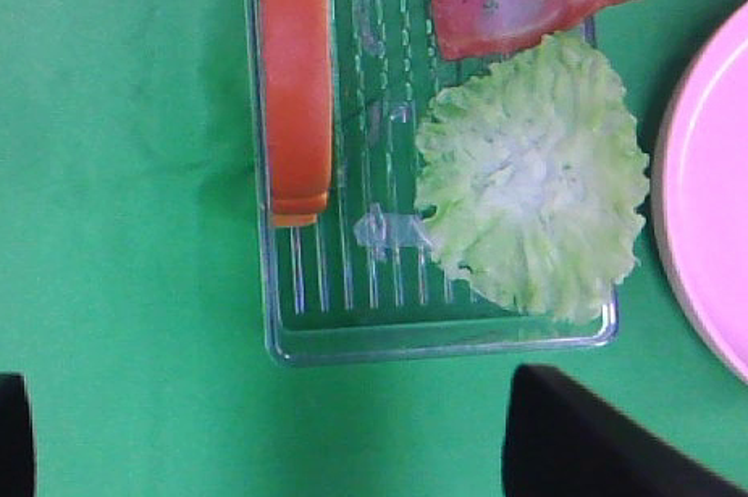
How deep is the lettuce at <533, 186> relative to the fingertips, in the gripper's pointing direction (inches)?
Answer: It's 8.6 inches.
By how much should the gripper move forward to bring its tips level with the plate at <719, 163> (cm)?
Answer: 23.2 centimeters.
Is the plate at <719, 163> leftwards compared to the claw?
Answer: No
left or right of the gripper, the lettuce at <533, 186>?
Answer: I'd say right.
